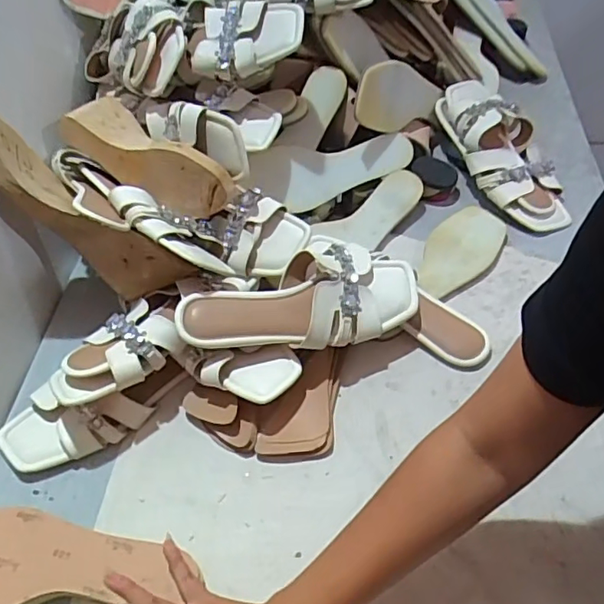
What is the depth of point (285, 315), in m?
0.55
